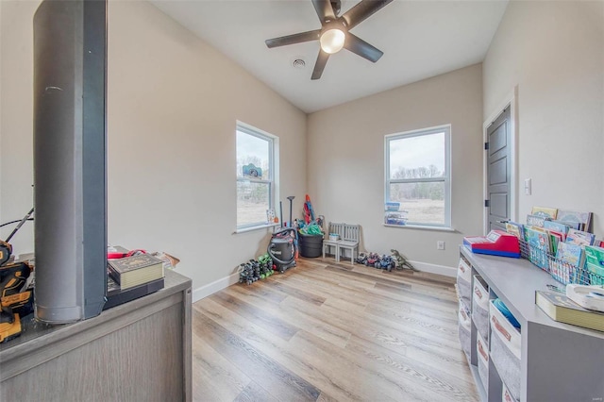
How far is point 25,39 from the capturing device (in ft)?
4.24

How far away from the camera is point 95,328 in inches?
23.4

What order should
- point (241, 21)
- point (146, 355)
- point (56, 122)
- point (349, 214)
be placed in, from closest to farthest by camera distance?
point (56, 122)
point (146, 355)
point (241, 21)
point (349, 214)

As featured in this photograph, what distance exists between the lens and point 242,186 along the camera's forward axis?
284 cm

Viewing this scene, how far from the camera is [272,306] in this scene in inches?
80.9

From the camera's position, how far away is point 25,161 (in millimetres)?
1270

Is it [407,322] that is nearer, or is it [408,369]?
[408,369]

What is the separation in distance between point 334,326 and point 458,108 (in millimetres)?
3133

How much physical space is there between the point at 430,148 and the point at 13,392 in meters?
3.81

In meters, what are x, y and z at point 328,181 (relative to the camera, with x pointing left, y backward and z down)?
(-0.51, -3.79, -0.37)

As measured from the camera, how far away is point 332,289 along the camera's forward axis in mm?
2408

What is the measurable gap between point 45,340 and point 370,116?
149 inches

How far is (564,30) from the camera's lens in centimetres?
118

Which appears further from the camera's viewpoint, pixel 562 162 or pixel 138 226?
pixel 138 226

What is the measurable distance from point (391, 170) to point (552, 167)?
1993 mm

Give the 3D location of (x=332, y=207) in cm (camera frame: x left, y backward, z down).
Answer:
(-58, -376, 12)

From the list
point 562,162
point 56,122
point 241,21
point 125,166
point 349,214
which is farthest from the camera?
point 349,214

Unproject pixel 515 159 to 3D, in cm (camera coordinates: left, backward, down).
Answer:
(-182, -170, -35)

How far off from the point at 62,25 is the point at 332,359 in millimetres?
2006

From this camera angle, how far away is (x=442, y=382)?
123 cm

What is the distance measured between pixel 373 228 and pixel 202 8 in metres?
3.45

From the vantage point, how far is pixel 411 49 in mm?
2330

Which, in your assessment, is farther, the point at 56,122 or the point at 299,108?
the point at 299,108
